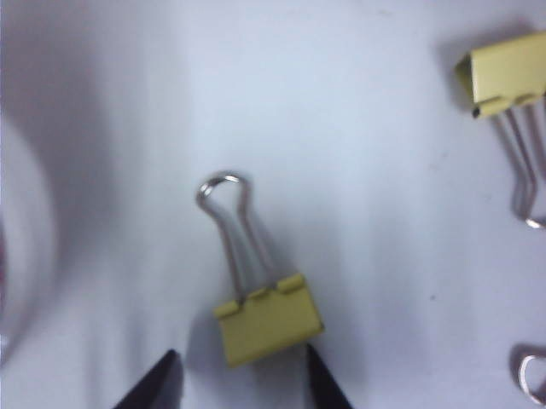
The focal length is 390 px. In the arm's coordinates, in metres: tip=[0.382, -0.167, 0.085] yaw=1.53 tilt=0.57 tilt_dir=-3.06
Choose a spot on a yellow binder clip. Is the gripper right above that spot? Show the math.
Yellow binder clip: at (271, 319)
Spot straight below the gripper: (242, 360)
Gap right in the picture ≈ 0.007 m
Gap up in the picture ≈ 0.009 m
Picture right, in the arm's axes = (cos(yaw), sin(yaw)) = (cos(1.53), sin(1.53)) = (0.041, 0.999)
Picture up, in the arm's axes = (-sin(yaw), cos(yaw)) = (-0.999, 0.041)
Move = gap right × picture right + gap up × picture up = 0.007 × (0.041, 0.999) + 0.009 × (-0.999, 0.041) = (-0.009, 0.007) m
Goal = tip + move = (0.382, -0.167) + (-0.009, 0.007) = (0.373, -0.160) m
Length of the move = √((-0.009)² + 0.007²) = 0.011 m
Lined up (within 0.02 m)? 0.011 < 0.02, so yes
